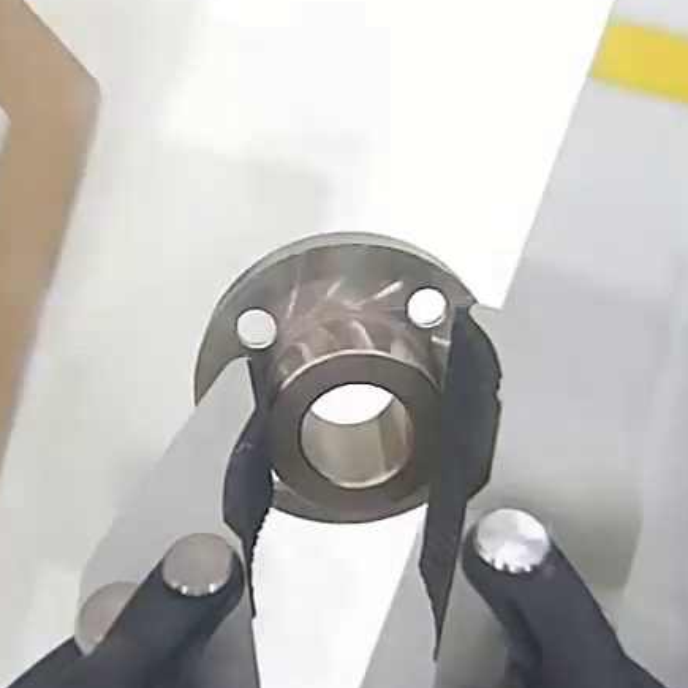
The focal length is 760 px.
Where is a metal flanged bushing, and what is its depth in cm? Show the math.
Pixel: (359, 310)
Edge pixels: (292, 513), (356, 234)
Apparent size = √((356 − 292)² + (513 − 234)²) = 286 px
Physical size ≈ 5.1 cm
Distance = focal length × physical size / apparent size = 760 × 5.1 / 286 = 13.6 cm
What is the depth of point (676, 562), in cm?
90.5
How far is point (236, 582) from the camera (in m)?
0.086
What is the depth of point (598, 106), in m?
1.017
